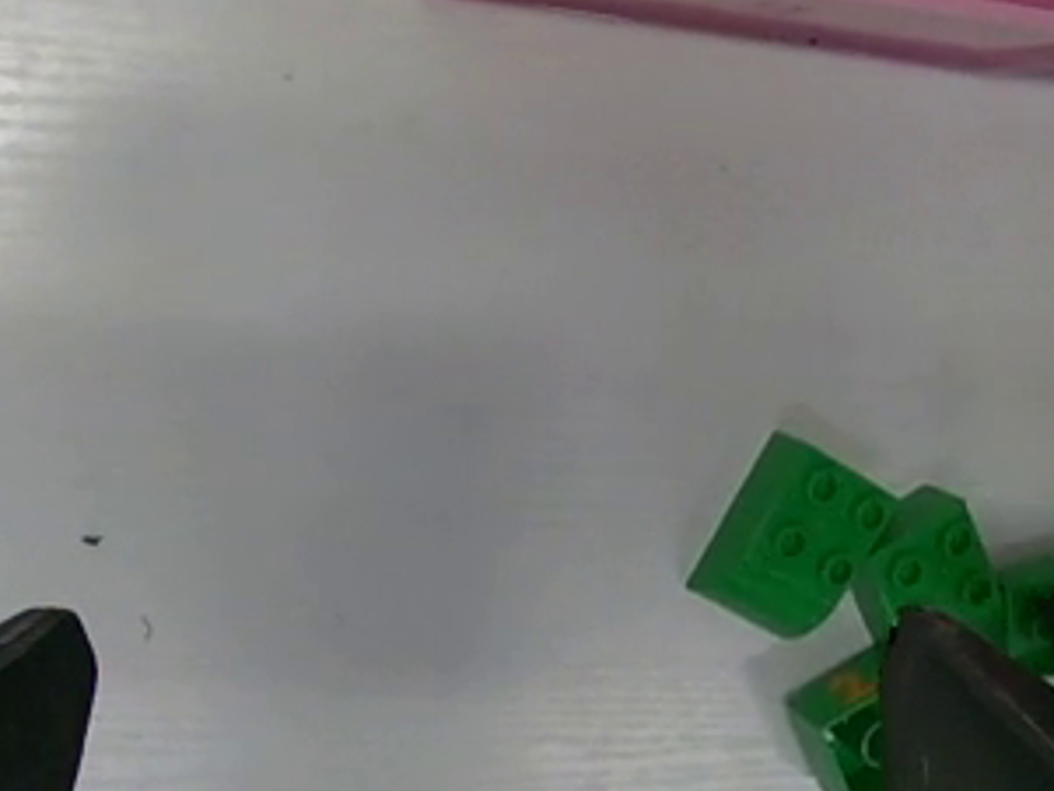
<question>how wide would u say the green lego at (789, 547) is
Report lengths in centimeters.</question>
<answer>3.6 centimeters</answer>
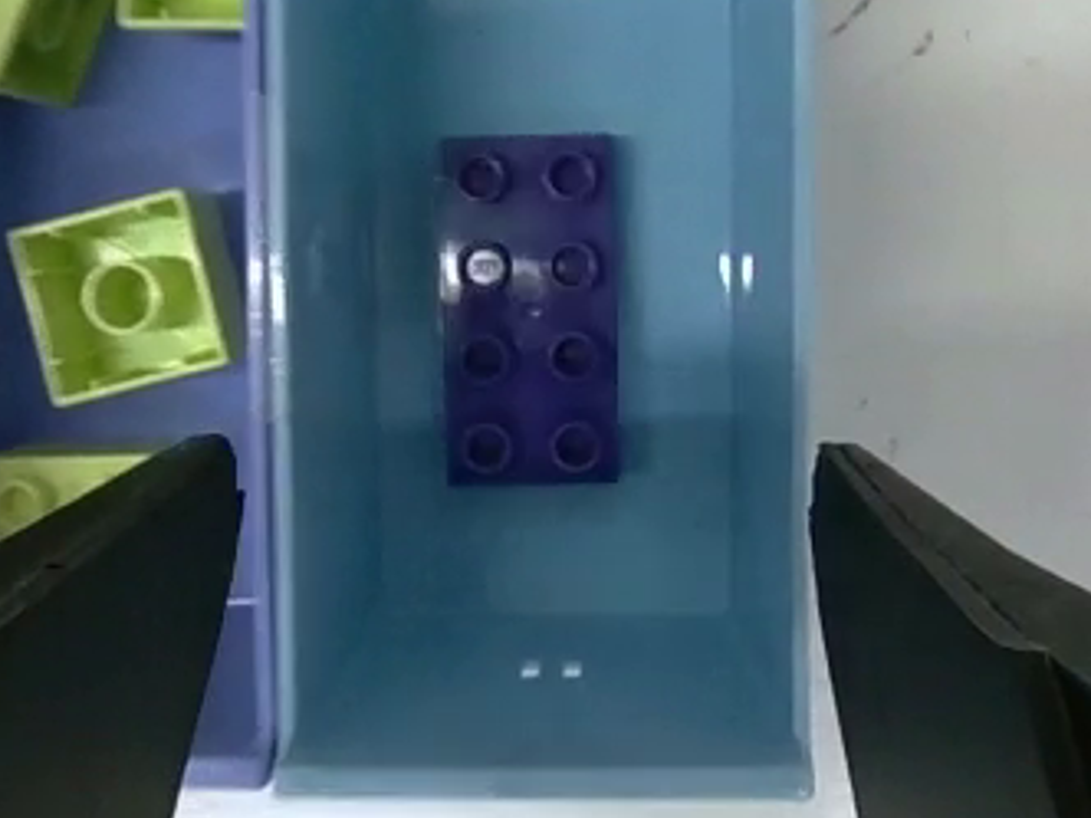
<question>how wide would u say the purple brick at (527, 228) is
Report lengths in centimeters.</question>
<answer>3.1 centimeters</answer>
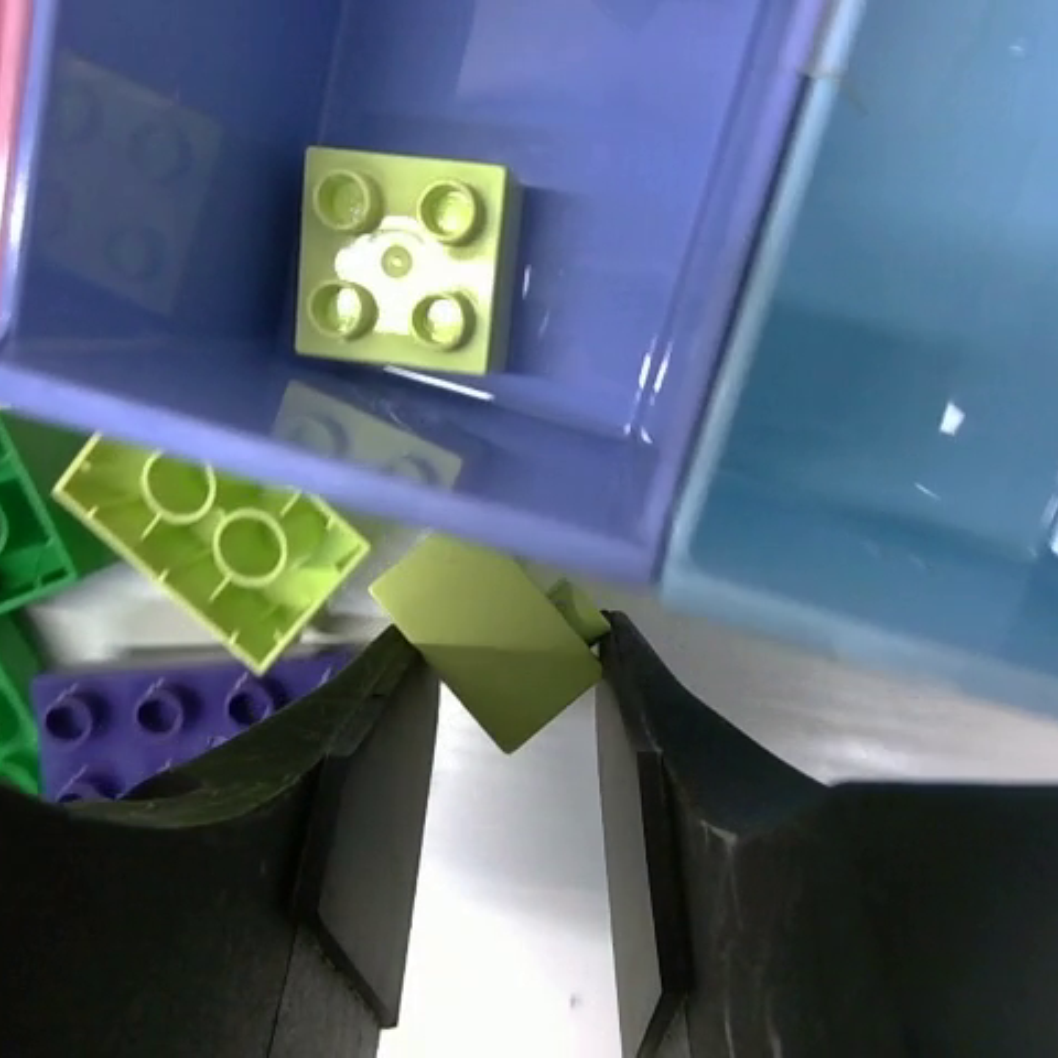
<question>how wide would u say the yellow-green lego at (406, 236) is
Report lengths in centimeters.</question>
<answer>3.3 centimeters</answer>
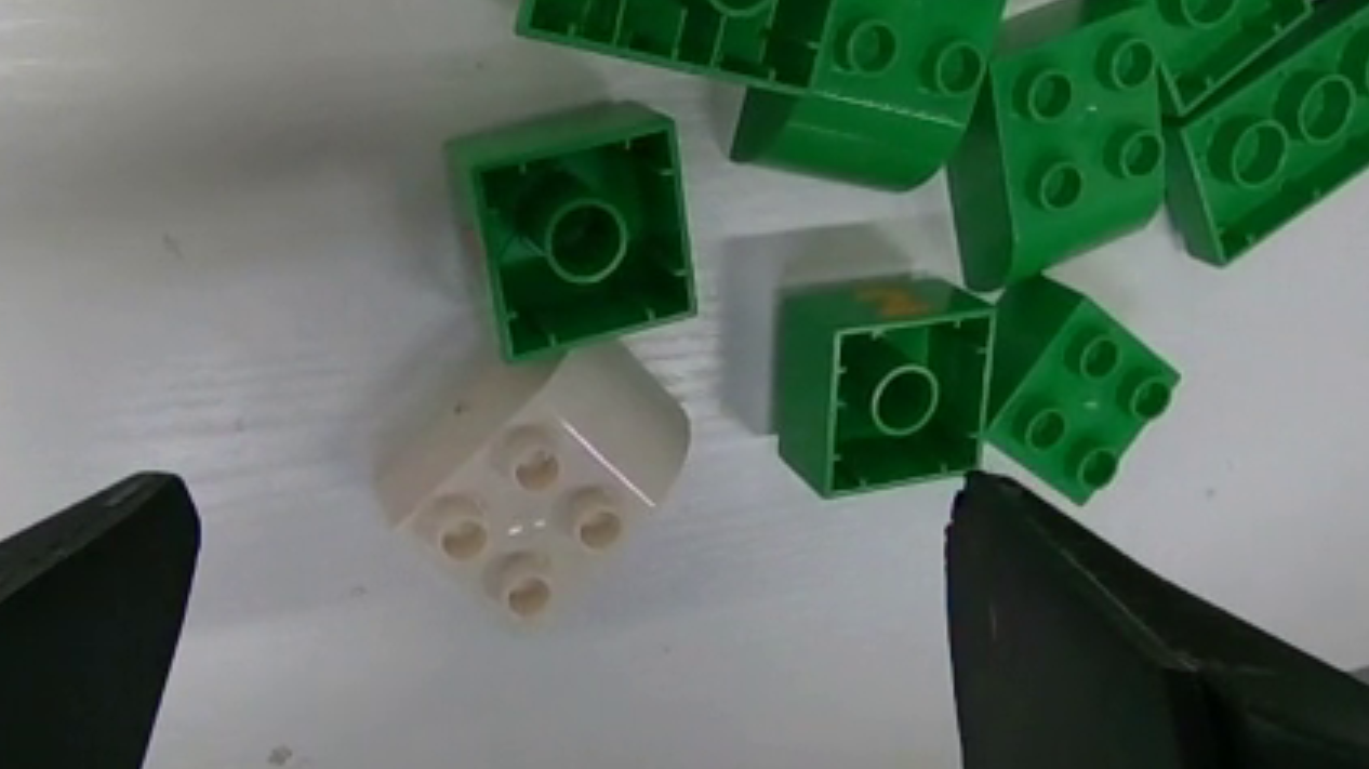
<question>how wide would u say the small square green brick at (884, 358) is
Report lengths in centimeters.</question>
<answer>3.6 centimeters</answer>
